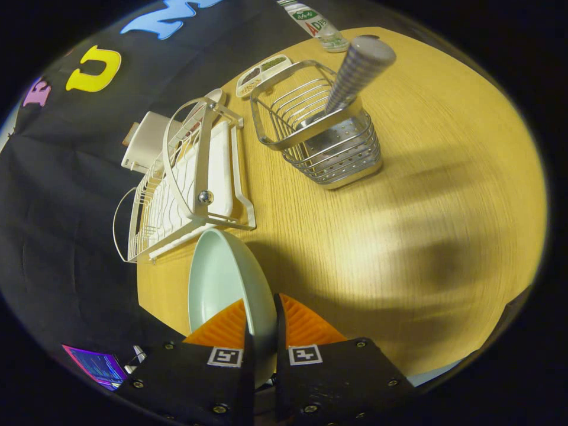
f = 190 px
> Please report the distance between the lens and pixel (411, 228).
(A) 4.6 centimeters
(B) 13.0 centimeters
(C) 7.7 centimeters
(B) 13.0 centimeters
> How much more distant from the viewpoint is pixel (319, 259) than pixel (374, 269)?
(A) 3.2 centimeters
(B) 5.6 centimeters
(A) 3.2 centimeters
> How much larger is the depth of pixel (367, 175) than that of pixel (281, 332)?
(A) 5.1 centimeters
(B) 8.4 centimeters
(B) 8.4 centimeters
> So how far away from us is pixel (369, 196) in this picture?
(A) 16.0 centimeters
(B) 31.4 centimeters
(A) 16.0 centimeters
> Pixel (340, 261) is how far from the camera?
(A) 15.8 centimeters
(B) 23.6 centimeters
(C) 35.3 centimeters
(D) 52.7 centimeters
(A) 15.8 centimeters
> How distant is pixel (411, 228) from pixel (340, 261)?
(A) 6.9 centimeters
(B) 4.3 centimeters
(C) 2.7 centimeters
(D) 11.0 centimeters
(A) 6.9 centimeters
